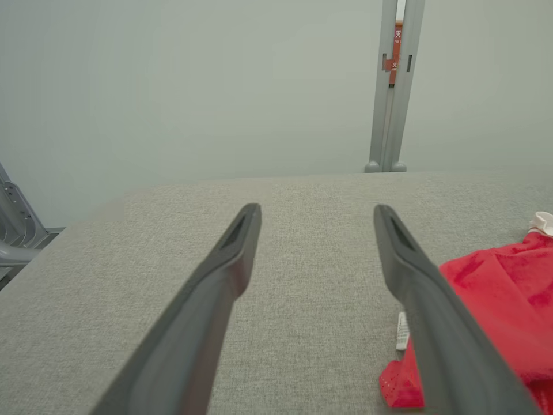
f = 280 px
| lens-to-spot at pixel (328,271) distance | 258 mm |
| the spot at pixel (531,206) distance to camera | 304 mm |
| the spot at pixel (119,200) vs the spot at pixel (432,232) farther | The spot at pixel (119,200) |
